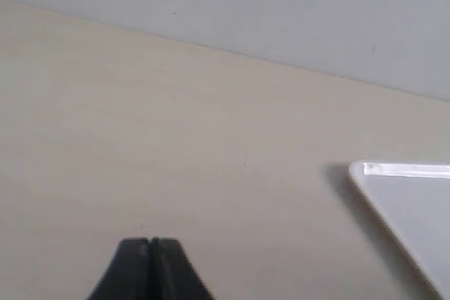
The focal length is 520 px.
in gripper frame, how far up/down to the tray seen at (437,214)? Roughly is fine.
Go 15 cm down.
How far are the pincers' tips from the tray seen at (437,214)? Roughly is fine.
It's 42 cm.
